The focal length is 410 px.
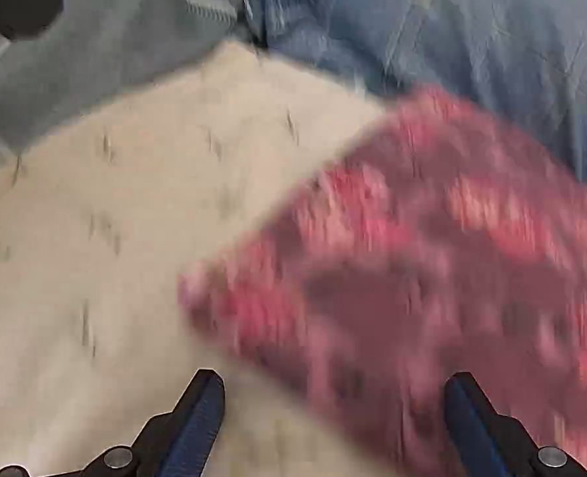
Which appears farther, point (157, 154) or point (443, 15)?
point (443, 15)

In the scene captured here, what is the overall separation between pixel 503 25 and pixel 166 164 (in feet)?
1.016

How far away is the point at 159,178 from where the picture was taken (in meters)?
0.174

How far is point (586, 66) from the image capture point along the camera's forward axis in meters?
0.265

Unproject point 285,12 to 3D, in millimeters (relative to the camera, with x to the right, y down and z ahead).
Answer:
(-11, -198, 314)

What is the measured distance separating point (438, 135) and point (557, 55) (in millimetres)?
185

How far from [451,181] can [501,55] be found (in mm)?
199

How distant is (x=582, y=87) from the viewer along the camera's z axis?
273 millimetres

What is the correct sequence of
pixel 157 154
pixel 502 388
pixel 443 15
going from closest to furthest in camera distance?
pixel 502 388 → pixel 157 154 → pixel 443 15

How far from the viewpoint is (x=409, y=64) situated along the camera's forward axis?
0.341 meters

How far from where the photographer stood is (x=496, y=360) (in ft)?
0.424

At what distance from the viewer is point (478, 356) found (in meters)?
0.130

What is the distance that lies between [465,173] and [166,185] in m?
0.152

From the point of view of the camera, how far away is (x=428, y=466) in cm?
10.5

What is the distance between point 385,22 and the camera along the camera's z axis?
33.5cm

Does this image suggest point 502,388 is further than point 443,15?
No

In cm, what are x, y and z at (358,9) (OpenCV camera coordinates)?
(5.7, -21.9, 33.7)

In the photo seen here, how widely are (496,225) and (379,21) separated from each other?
256mm

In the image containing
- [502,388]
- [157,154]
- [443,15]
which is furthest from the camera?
[443,15]

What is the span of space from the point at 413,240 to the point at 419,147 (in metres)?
0.073

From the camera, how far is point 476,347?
5.23 inches

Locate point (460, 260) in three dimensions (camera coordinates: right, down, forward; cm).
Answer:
(7.0, 0.9, 16.0)
